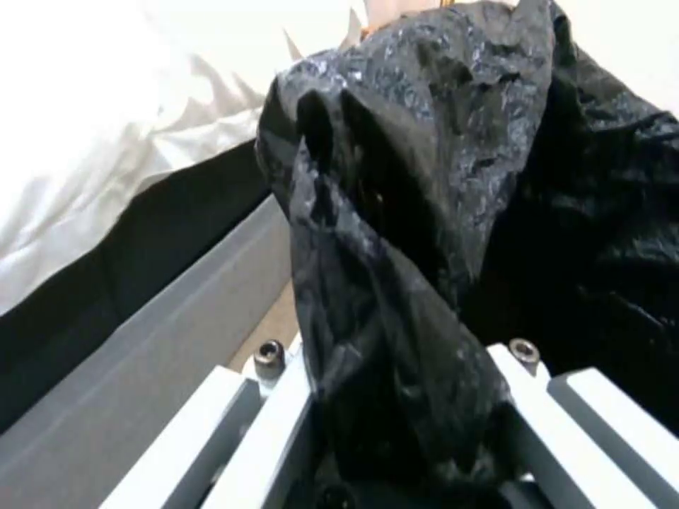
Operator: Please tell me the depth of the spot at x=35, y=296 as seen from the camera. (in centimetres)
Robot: ~36.2 centimetres
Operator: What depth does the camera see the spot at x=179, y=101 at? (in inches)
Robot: ~16.8 inches
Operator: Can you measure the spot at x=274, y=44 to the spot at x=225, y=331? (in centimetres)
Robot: ~39.0 centimetres
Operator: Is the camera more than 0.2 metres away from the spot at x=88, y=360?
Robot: Yes
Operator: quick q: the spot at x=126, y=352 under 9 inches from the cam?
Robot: No
